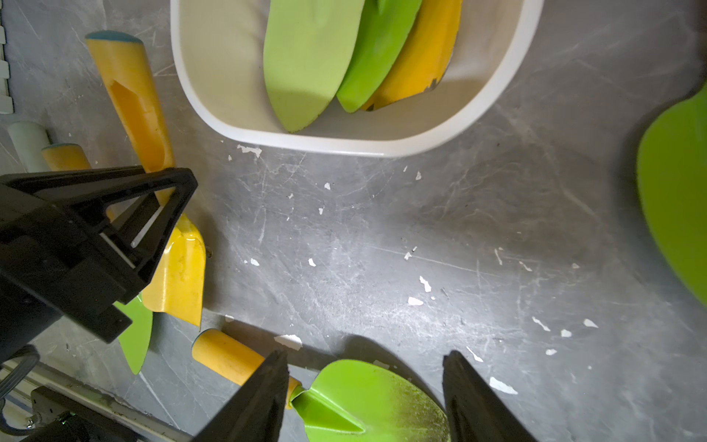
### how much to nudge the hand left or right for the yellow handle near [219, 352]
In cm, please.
Left: 10.8 cm.

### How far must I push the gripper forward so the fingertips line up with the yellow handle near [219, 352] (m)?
0.067 m.

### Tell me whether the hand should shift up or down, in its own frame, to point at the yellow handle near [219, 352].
Down.

